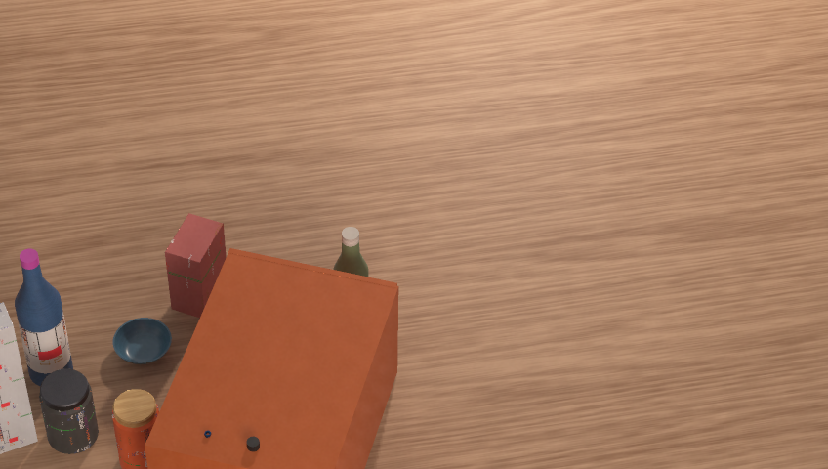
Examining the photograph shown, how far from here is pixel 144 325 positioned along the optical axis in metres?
3.510

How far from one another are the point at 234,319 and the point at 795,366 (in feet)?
3.248

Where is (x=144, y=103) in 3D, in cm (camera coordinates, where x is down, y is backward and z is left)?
(-25.6, -390.3, 52.6)

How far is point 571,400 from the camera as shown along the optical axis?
11.274ft

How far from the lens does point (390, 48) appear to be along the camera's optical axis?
4017mm

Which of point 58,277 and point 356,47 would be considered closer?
point 58,277

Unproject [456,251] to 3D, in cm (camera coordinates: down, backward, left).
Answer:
(3.1, -365.8, -7.8)

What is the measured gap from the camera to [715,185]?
12.398 feet

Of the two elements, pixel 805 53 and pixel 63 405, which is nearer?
pixel 63 405

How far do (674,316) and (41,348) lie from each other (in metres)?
1.108

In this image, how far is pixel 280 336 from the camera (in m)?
3.226

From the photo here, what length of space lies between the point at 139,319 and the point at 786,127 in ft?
4.300

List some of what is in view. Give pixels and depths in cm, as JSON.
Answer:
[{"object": "box", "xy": [194, 263], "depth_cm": 343.4}]

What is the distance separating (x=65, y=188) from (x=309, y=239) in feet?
1.560

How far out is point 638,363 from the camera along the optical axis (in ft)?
11.453

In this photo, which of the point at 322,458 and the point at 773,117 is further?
the point at 773,117

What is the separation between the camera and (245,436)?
3.094 meters

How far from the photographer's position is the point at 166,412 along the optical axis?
312.2 centimetres
